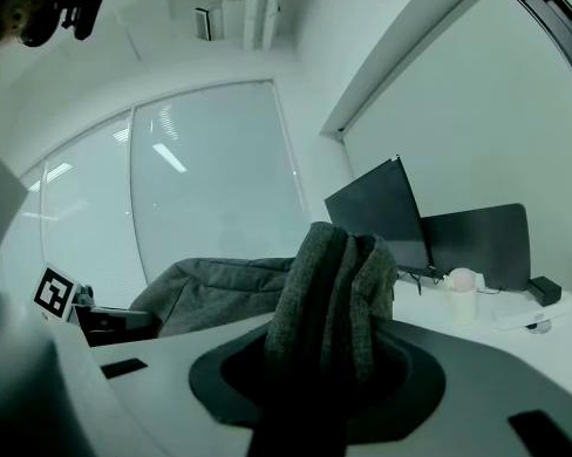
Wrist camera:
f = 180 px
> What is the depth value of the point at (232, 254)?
1099 mm.
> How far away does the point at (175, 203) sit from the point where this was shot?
1062 mm.
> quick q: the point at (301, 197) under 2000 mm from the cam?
Yes.
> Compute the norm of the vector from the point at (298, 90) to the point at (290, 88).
67 mm.
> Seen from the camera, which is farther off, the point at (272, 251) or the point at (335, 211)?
The point at (272, 251).
